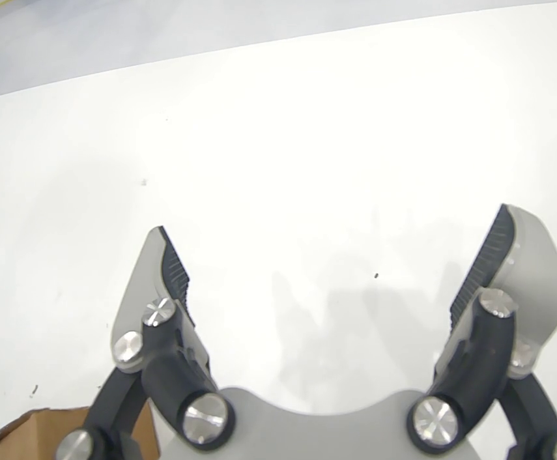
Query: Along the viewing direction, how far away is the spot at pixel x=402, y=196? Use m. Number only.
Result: 0.225
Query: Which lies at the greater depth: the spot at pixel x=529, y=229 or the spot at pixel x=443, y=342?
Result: spot at pixel x=443, y=342
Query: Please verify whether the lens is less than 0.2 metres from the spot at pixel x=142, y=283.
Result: Yes.
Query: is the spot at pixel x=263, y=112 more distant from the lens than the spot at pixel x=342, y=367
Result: Yes.
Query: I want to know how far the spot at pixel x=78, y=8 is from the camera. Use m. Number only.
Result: 2.594
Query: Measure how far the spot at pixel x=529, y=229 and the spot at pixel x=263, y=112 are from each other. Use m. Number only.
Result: 0.275
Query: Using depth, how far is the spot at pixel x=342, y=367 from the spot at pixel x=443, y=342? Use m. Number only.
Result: 0.065
